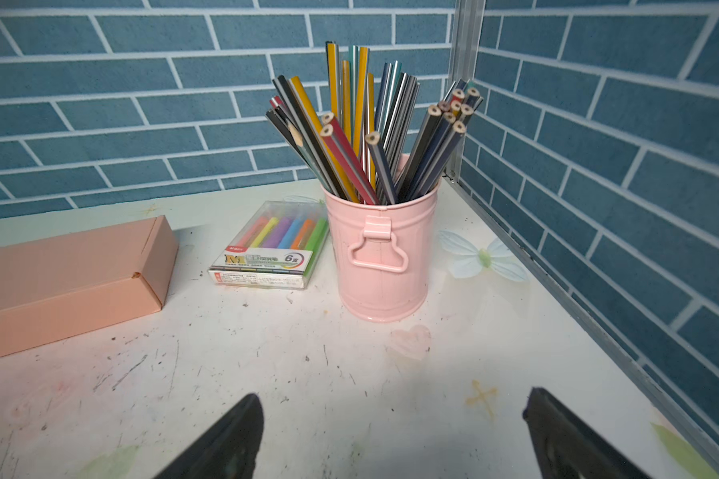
[INFO] gripper lateral delta to the peach paper box @ x=75, y=265: 29.6 centimetres left
[INFO] the highlighter pack @ x=270, y=248 sideways distance from gripper: 13.3 centimetres left
[INFO] jaw tip to the pink pencil bucket @ x=382, y=257 distance: 11.9 centimetres
